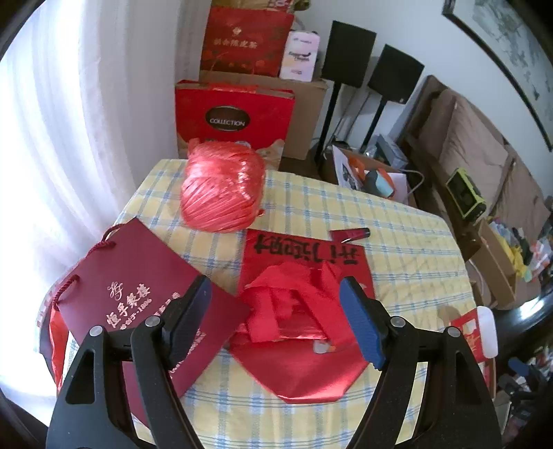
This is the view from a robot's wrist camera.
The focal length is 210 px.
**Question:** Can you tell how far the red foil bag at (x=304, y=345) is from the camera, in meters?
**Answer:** about 0.171m

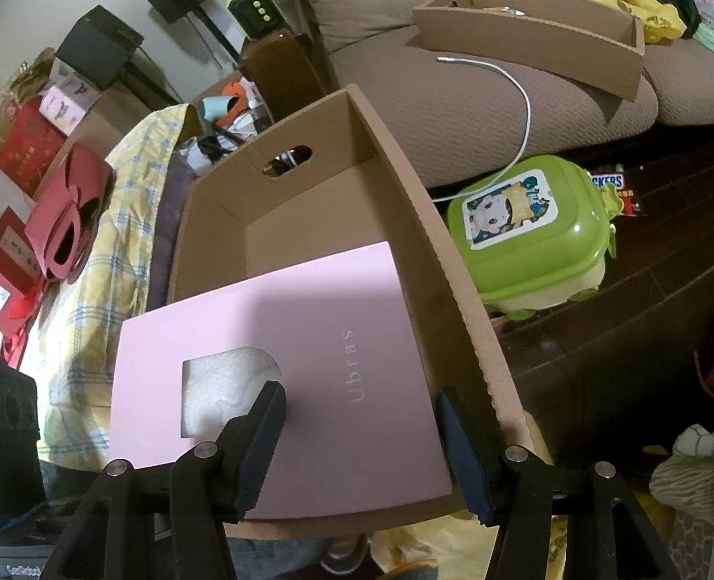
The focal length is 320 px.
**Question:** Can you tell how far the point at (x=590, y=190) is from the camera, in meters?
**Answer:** about 0.342m

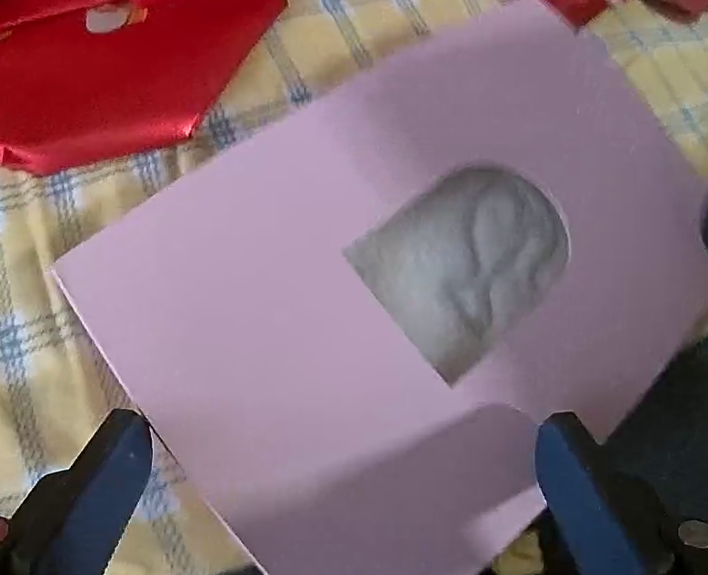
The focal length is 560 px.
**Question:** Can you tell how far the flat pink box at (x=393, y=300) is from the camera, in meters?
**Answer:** about 0.127m

